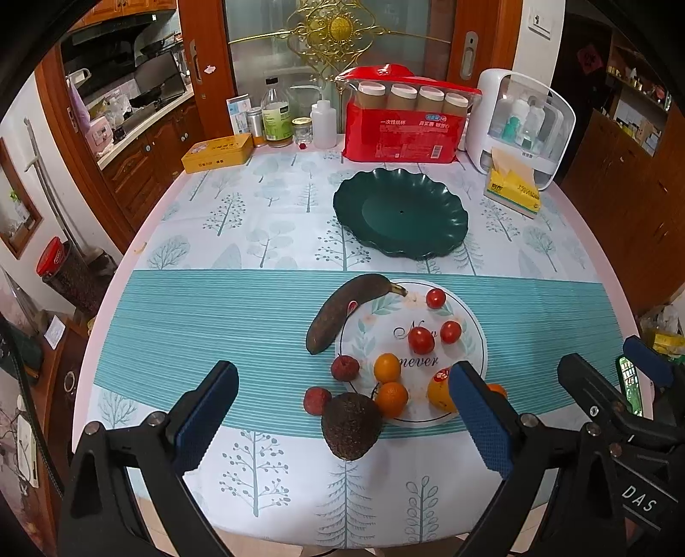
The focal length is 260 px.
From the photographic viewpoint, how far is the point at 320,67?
525 millimetres

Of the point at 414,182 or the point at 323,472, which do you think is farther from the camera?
the point at 414,182

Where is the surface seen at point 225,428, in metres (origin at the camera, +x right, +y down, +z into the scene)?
(-0.135, 0.161, 0.257)

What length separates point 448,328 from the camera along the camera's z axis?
1.013 feet

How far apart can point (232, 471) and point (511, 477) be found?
0.964 feet

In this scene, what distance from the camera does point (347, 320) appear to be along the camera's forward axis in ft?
1.115

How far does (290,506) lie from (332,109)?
747mm

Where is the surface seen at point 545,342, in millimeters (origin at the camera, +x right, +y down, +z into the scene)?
(316, 80, 312)

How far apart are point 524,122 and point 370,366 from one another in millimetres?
704

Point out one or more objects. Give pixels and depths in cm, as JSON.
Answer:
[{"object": "blackened banana", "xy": [343, 313], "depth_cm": 31.7}, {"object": "empty dark green scalloped plate", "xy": [400, 214], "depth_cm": 44.5}, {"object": "dark avocado", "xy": [351, 426], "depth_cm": 21.5}, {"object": "white round mat", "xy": [467, 339], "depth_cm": 32.2}, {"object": "round table", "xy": [257, 223], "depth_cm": 44.4}, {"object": "white storage box", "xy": [520, 128], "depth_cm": 45.6}]

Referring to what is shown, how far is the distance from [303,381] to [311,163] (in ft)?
1.581

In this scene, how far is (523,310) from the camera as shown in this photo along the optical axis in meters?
0.345

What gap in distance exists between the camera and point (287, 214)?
1.494ft

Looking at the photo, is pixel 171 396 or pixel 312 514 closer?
pixel 312 514

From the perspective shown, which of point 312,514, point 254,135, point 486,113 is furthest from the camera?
point 254,135

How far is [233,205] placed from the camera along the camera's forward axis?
0.477 m

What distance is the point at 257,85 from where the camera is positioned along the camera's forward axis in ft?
1.811

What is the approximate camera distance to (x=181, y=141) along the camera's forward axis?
140.0 cm
